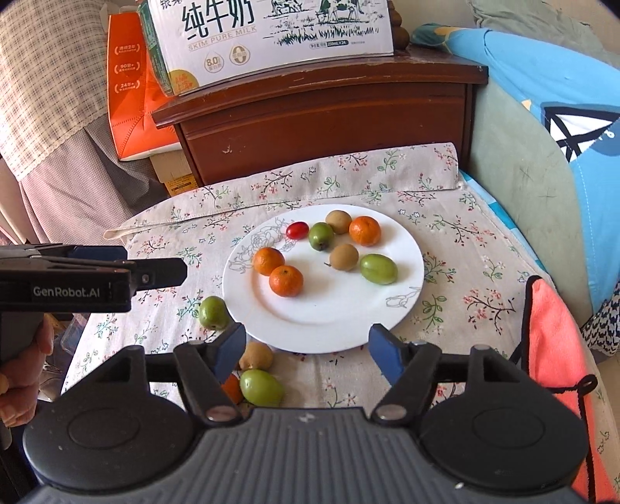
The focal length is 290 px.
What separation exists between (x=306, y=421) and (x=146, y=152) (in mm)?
576

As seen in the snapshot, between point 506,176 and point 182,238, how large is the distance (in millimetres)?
465

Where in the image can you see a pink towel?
(558, 357)

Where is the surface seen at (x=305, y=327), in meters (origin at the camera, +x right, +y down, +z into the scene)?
(-0.001, 0.056, 0.243)

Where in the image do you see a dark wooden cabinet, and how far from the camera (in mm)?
[326,128], 376 mm

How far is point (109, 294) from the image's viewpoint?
121 mm

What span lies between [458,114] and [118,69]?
619mm

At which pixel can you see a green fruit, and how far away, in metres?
(213, 312), 0.255 metres

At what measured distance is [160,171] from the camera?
1.776 ft

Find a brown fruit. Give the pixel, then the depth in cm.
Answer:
[256, 356], 21.6 cm

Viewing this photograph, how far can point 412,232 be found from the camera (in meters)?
0.32

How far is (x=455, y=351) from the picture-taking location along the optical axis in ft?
0.69

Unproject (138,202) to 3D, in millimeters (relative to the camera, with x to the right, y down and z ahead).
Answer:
(-378, -133, 563)

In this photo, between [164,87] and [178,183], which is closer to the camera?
[164,87]

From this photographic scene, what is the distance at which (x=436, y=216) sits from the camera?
33.7 cm

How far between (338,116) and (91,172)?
0.49m

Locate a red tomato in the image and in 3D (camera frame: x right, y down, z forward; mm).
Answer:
(297, 230), at (-10, -35, 325)

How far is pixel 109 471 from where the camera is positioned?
0.105 ft

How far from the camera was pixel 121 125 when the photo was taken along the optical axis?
0.43 metres

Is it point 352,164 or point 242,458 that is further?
point 352,164

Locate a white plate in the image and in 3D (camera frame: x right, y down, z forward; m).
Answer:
(337, 310), at (0.028, 0.044, 0.256)

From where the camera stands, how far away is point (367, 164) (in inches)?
14.99

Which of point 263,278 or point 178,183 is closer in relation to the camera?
point 263,278
